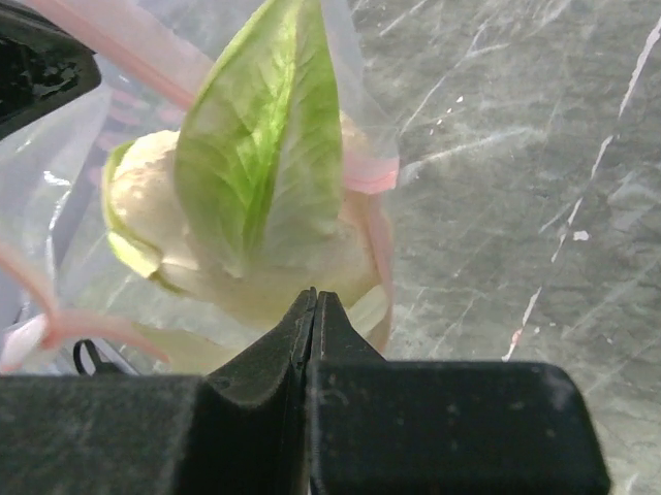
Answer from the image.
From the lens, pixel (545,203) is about 271 millimeters away.
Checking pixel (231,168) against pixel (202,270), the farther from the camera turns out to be pixel (202,270).
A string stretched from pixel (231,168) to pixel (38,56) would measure 53 millimeters.
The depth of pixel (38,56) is 109 millimeters.
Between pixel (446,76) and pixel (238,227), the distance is 256 millimeters.
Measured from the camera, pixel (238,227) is 133 millimeters away.
